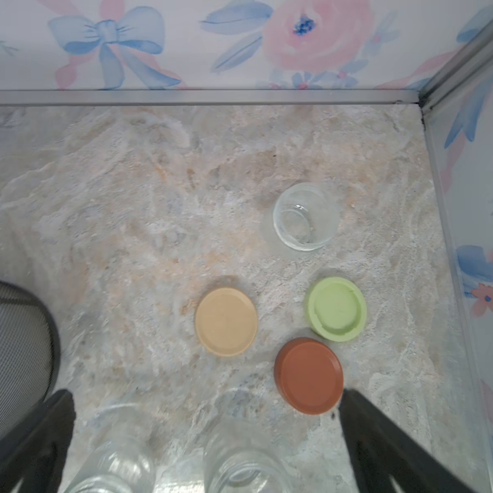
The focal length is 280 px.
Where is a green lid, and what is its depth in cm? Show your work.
Location: (336, 310)
Edges: (305, 309), (366, 309)
Size in pixels = 366 − 305 = 61 px
Actual size ≈ 8.4 cm
Depth = focal length × actual size / size in pixels = 280 × 8.4 / 61 = 38.6 cm
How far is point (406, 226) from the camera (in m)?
0.413
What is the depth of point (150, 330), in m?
0.362
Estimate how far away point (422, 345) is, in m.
0.381
